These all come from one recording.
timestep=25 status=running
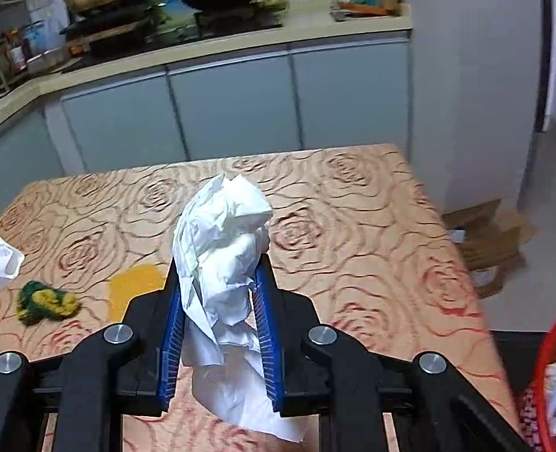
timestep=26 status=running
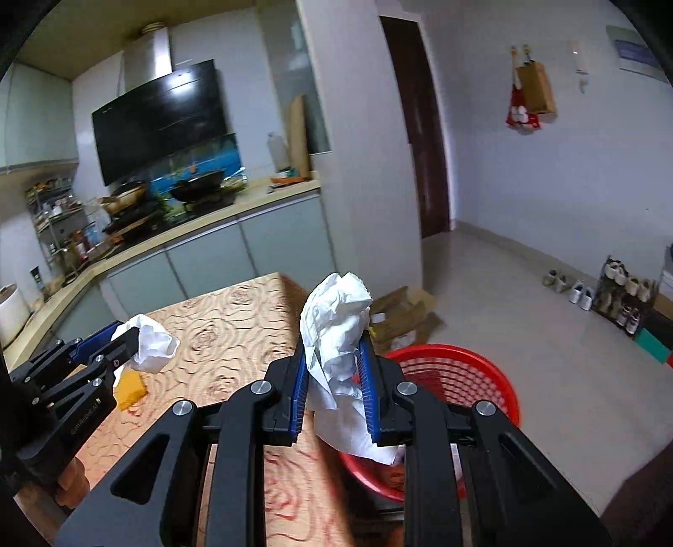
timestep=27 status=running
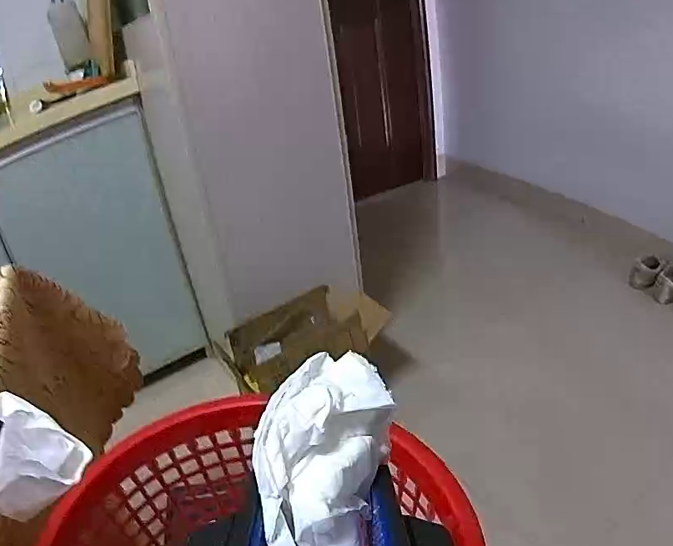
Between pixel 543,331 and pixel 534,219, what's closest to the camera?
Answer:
pixel 543,331
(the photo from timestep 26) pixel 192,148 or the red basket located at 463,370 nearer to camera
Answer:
red basket located at 463,370
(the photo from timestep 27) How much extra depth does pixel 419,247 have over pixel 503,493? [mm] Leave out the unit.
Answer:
885
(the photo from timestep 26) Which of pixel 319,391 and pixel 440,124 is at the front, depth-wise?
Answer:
pixel 319,391
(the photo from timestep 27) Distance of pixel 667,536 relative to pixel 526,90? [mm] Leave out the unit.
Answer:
1630
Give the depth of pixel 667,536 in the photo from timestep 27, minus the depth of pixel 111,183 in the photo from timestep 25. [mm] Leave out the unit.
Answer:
223
